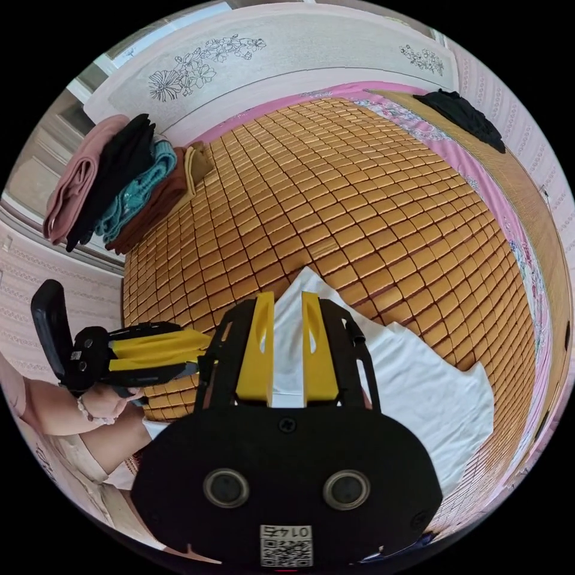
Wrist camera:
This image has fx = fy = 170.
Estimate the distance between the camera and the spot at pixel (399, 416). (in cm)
15.6 cm
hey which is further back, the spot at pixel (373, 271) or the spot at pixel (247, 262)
the spot at pixel (247, 262)
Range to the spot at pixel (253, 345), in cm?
7.7 cm
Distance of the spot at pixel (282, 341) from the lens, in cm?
20.9 cm
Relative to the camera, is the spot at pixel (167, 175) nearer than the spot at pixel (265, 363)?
no
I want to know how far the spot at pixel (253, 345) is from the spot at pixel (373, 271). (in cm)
19.0 cm
